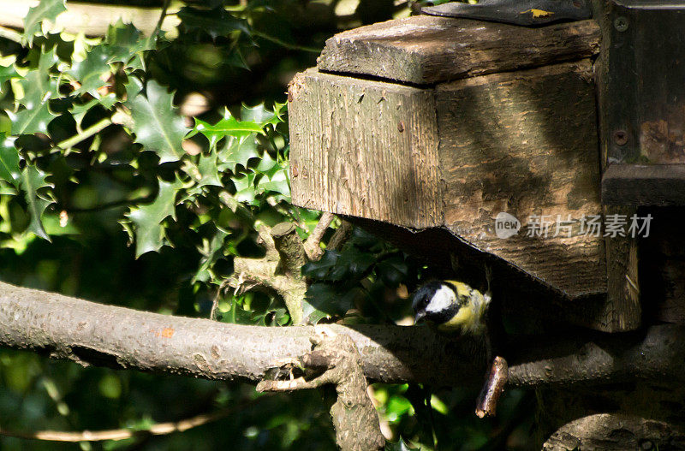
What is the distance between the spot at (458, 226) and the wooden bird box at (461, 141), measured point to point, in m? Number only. 0.053
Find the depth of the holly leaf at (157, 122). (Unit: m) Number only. 0.995
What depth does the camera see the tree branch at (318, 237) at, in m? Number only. 0.943
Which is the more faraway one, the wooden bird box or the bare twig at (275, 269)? bare twig
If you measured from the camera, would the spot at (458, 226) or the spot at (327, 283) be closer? spot at (458, 226)
